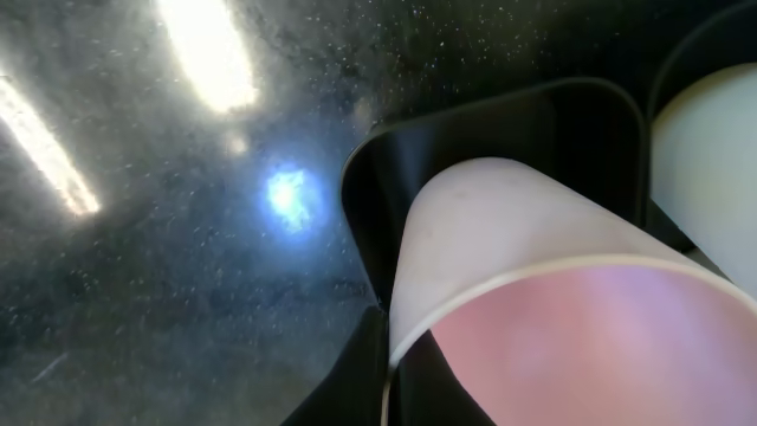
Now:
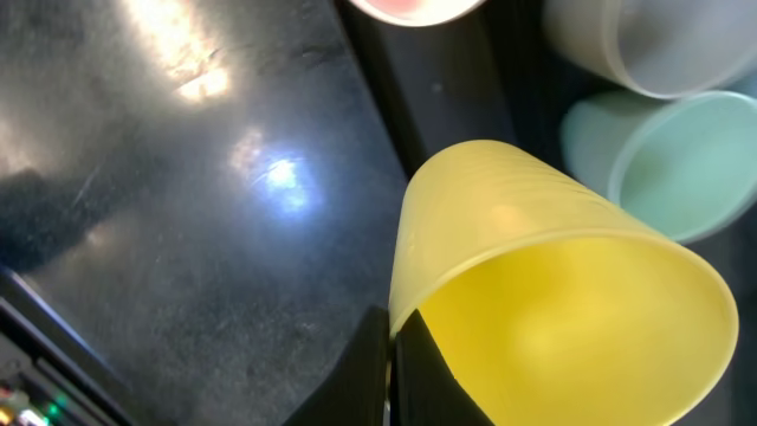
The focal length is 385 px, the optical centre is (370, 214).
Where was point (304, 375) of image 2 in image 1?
out of view
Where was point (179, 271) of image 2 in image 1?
out of view
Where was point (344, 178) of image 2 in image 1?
hidden
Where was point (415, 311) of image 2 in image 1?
on the gripper
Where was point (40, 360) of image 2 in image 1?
out of view
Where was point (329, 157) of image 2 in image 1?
hidden
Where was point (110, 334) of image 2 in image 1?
out of view
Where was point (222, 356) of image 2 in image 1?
out of view
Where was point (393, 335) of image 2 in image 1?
on the gripper
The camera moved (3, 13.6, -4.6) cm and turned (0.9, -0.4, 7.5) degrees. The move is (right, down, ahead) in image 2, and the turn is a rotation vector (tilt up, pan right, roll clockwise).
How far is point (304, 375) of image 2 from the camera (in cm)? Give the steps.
Same point in image 1: out of view, so can't triangulate
Estimated depth ≈ 34.2 cm
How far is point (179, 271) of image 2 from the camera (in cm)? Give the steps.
Same point in image 1: out of view, so can't triangulate
Estimated depth ≈ 29.2 cm
